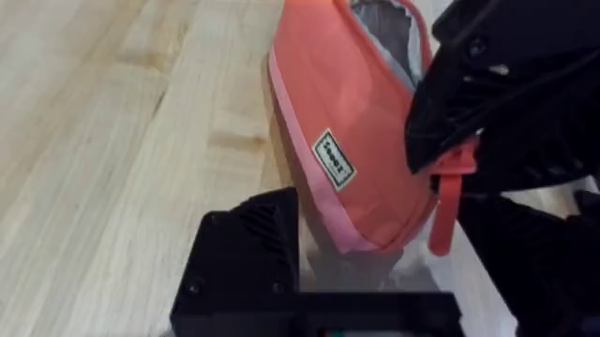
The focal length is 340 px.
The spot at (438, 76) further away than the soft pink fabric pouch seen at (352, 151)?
no
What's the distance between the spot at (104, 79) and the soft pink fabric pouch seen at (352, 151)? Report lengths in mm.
Around 204 millimetres, point to point.
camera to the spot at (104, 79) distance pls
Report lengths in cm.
27.2 centimetres from the camera.
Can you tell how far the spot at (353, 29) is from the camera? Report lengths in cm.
Somewhere near 22.2 centimetres.
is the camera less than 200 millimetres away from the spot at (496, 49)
yes
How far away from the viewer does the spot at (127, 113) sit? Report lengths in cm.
Around 26.2 centimetres.
